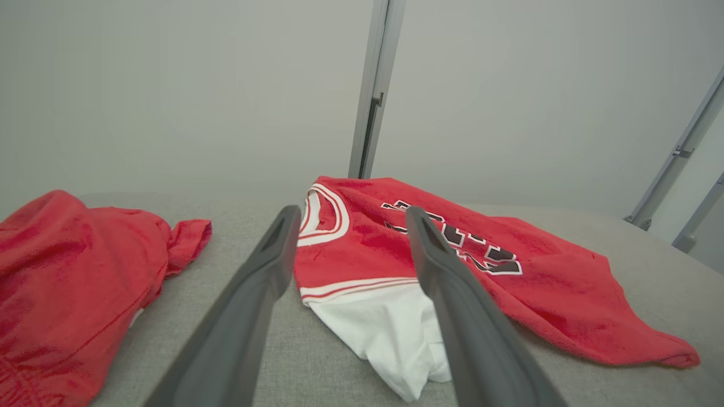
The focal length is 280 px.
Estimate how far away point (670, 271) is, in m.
0.407
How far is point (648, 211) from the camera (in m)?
1.049
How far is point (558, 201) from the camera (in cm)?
93.9
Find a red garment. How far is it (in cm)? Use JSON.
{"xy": [89, 259], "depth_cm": 18.2}
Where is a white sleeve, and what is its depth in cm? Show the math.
Position in the image: (380, 320)
Edges: (367, 290), (391, 387)
Size in the image = √((391 - 367)² + (387 - 290)²) = 100 px
Actual size ≈ 8.2 cm
Depth = focal length × actual size / size in the image = 280 × 8.2 / 100 = 23.0 cm
